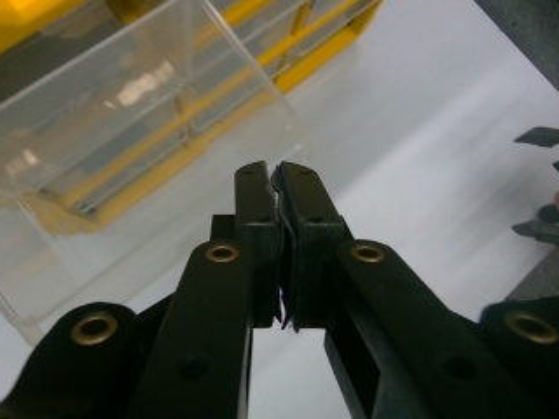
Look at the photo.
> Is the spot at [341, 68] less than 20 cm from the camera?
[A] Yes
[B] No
B
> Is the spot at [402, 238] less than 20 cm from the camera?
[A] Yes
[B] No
B
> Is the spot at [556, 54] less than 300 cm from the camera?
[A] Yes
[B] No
A
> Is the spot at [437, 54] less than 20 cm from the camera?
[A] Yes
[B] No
B
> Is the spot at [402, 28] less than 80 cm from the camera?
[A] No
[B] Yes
B
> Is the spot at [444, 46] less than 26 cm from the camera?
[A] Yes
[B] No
B
